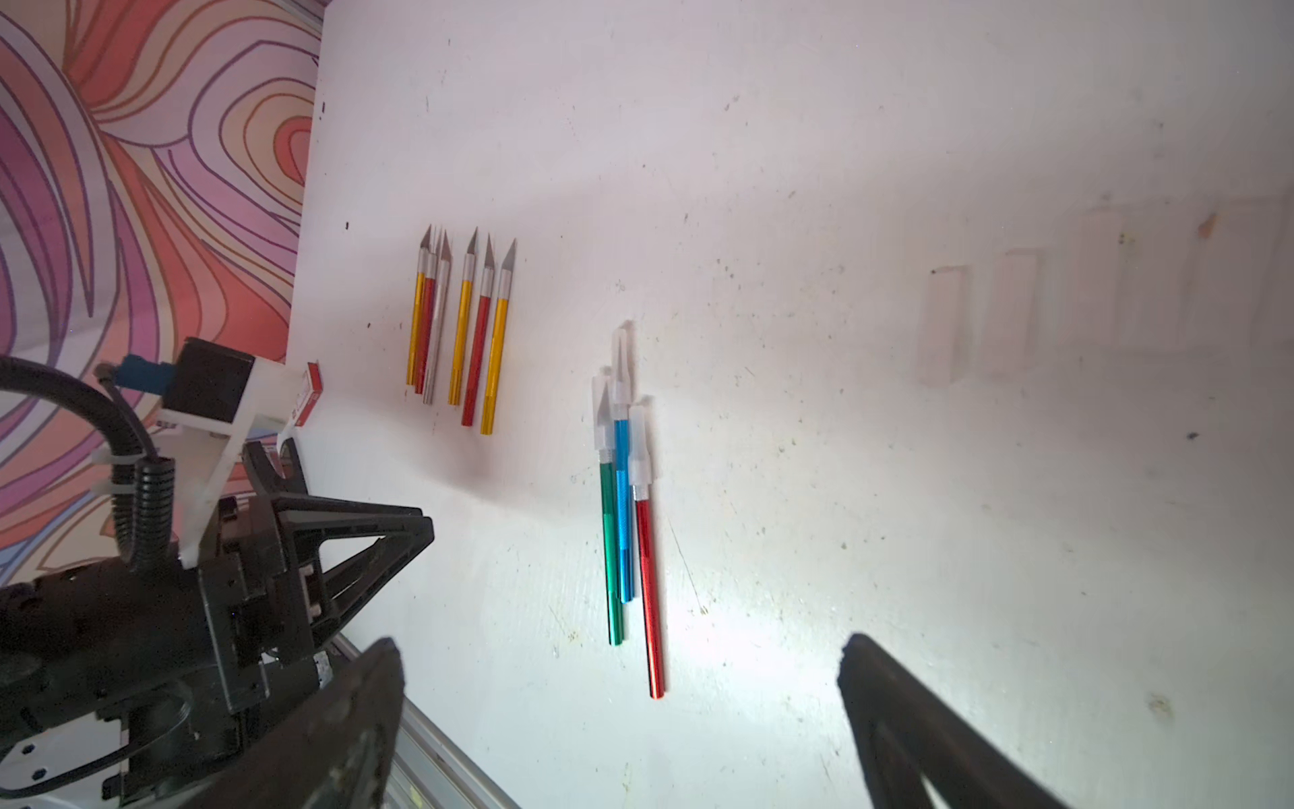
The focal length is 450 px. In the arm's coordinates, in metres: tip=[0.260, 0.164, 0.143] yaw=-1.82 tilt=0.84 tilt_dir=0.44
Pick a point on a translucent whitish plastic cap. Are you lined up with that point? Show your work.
Translucent whitish plastic cap: at (622, 392)
Spot straight below the gripper: (800, 566)
Gap right in the picture ≈ -0.093 m
Gap up in the picture ≈ 0.081 m
Picture right, in the arm's axes = (cos(yaw), sin(yaw)) = (cos(-1.82), sin(-1.82)) = (-0.247, -0.969)
Picture up, in the arm's axes = (-sin(yaw), cos(yaw)) = (0.969, -0.247)
Move = gap right * picture right + gap up * picture up = -0.093 * (-0.247, -0.969) + 0.081 * (0.969, -0.247) = (0.101, 0.070) m
Target = tip + move = (0.260, 0.164) + (0.101, 0.070) = (0.361, 0.234) m
Distance to move = sqrt(0.101^2 + 0.070^2) = 0.123 m
Lined up (within 0.02 m)? 0.123 >= 0.02, so no
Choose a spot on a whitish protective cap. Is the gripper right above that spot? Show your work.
Whitish protective cap: at (640, 462)
Spot straight below the gripper: (800, 566)
Gap right in the picture ≈ -0.080 m
Gap up in the picture ≈ 0.044 m
Picture right, in the arm's axes = (cos(yaw), sin(yaw)) = (cos(-1.82), sin(-1.82)) = (-0.247, -0.969)
Picture up, in the arm's axes = (-sin(yaw), cos(yaw)) = (0.969, -0.247)
Move = gap right * picture right + gap up * picture up = -0.080 * (-0.247, -0.969) + 0.044 * (0.969, -0.247) = (0.062, 0.067) m
Target = tip + move = (0.260, 0.164) + (0.062, 0.067) = (0.322, 0.231) m
Distance to move = sqrt(0.062^2 + 0.067^2) = 0.091 m
Lined up (within 0.02 m)? 0.091 >= 0.02, so no
